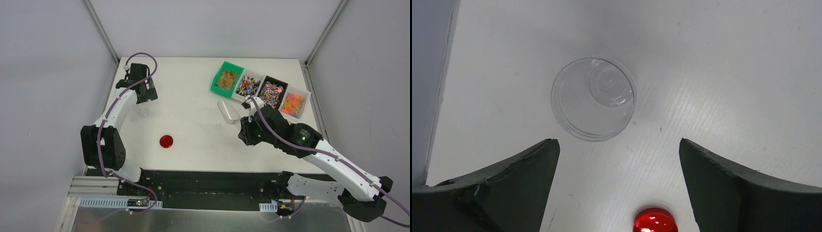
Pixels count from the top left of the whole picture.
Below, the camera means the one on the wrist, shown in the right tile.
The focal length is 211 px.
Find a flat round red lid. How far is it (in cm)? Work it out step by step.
Position in the image: (655, 221)
Edge pixels: (635, 219), (674, 219)
Apparent size = 674 - 635 = 39 px
Actual size ~ 5.5 cm
Depth = focal length * actual size / apparent size = 211 * 5.5 / 39 = 29.8 cm
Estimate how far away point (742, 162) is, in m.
0.27
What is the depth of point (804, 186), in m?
0.07
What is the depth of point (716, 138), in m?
0.27
